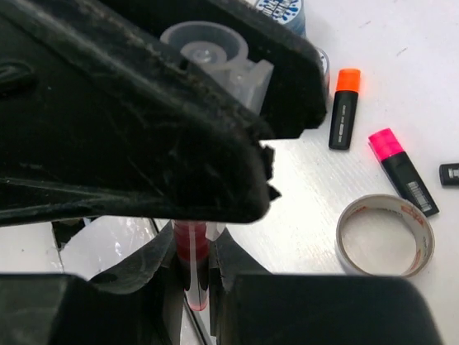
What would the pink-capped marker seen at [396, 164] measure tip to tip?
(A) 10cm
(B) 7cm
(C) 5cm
A
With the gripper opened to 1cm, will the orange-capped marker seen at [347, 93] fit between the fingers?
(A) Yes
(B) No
B
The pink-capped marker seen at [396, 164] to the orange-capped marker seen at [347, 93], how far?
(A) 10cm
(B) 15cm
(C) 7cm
A
